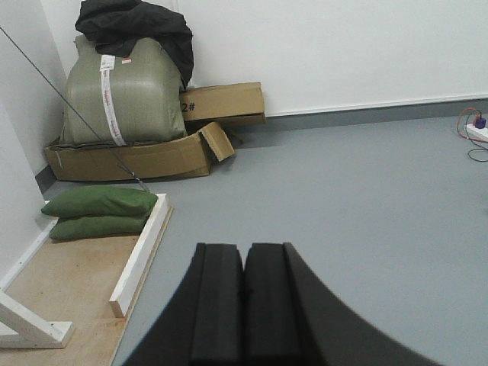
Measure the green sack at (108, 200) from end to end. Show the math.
Real size ≈ 45.7 cm
Edges: (48, 202), (157, 199)
Apparent size = √((157 - 48)² + (202 - 199)²) = 109 px
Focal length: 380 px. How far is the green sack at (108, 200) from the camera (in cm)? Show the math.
Depth = focal length · real size / apparent size = 380 · 45.7 / 109 = 159.3 cm
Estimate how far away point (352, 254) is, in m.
1.411
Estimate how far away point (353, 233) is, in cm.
151.1
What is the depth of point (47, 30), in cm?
229.0
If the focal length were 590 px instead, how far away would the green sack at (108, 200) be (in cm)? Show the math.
Depth = focal length · real size / apparent size = 590 · 45.7 / 109 = 247.4 cm
